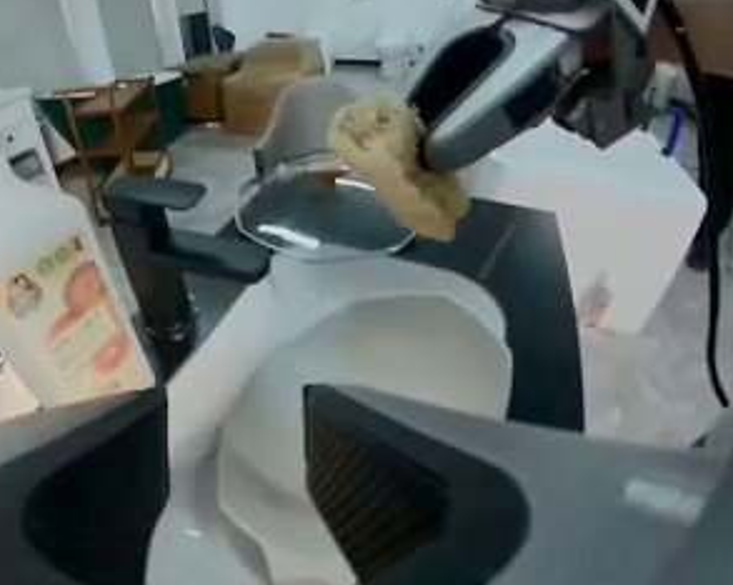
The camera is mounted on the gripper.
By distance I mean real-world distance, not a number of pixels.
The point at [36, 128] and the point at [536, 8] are two thousand four hundred twenty-six millimetres apart.
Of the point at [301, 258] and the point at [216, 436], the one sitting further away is the point at [301, 258].
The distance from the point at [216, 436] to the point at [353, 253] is two hundred ninety-six millimetres.
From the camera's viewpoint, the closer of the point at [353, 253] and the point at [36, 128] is the point at [353, 253].
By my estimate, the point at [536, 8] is one hundred eighty-four millimetres from the camera.
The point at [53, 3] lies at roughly one thousand five hundred sixteen millimetres from the camera.
